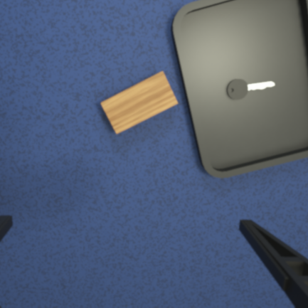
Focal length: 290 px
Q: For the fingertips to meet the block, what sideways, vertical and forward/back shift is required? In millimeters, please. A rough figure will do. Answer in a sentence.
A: From the current fingertip position, the block is reached by moving 13 mm right, 34 mm up and 187 mm forward.
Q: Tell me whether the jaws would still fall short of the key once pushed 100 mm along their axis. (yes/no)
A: Yes
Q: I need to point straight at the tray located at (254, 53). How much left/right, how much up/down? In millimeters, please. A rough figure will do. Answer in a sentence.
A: Before approaching the tray, the arm must first move 135 mm right and 84 mm up.
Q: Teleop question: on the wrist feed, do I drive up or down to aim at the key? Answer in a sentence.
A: As shown by the wrist cam, the gripper reaches the key in aim by moving up.
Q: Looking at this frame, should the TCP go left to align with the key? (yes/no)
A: No
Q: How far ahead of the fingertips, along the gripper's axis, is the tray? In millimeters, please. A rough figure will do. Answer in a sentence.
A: The gripper's remaining advance to be level with the tray is 207 mm.
